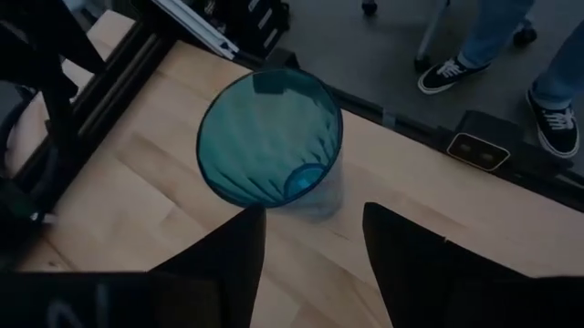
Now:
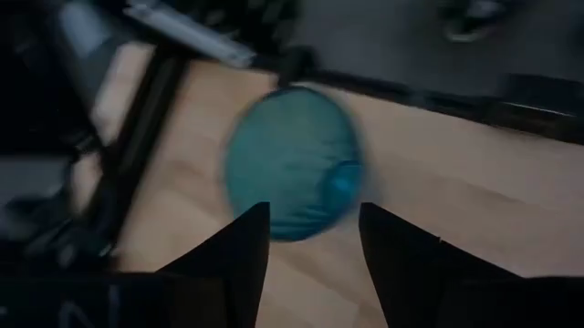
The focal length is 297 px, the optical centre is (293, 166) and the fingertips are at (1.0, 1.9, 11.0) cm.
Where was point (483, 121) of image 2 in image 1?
[438, 149]
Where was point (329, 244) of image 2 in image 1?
[282, 241]
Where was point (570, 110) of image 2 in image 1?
[514, 151]
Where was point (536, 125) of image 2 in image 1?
[483, 159]
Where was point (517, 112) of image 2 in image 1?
[471, 144]
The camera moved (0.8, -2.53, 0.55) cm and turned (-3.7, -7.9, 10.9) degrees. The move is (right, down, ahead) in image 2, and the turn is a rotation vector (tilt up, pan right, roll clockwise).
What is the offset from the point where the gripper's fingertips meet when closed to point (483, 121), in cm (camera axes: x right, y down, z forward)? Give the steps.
Match in image 1: (438, 149)
Lens distortion: small
Without the rotation = (438, 149) rotated by (3.7, 7.9, -10.9) degrees = (486, 94)
Disparity in y = 94 - 121 = -27 px
Pixels from centre = 94 - 166 = -72 px
Depth = (focal length · move down - pixels from centre · move ahead) / disparity = (297 · (-2.53) - (-72) · 0.55) / (-27) = (-751.41 - (-39.6)) / (-27) = -711.81 / (-27) = 26.4 cm
Right of the camera ≈ 17.1 cm
Down from the camera ≈ -4.1 cm
From the fingertips = (right, down, depth) - fingertips = (17.1, -4.1, 26.4) - (1.0, 1.9, 11.0) = (16.1, -6.0, 15.4) cm
Would the fingertips close on that exact spot? no
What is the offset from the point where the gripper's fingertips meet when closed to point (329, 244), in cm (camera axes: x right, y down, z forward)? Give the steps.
Match in image 1: (282, 241)
Lens distortion: small
Without the rotation = (282, 241) rotated by (3.7, 7.9, -10.9) degrees = (335, 218)
Disparity in y = 218 - 244 = -26 px
Pixels from centre = 218 - 166 = 52 px
Depth = (focal length · move down - pixels from centre · move ahead) / disparity = (297 · (-2.53) - 52 · 0.55) / (-26) = (-751.41 - 28.6) / (-26) = -780.01 / (-26) = 30.0 cm
Right of the camera = (x - centre x) · depth / focal length = (329 - 293) · 30.0 / 297 = 3.6 cm
Down from the camera = (y - centre y) · depth / focal length = (244 - 166) · 30.0 / 297 = 7.9 cm
From the fingertips = (right, down, depth) - fingertips = (3.6, 7.9, 30.0) - (1.0, 1.9, 11.0) = (2.6, 6.0, 19.0) cm
Would the fingertips close on that exact spot? no
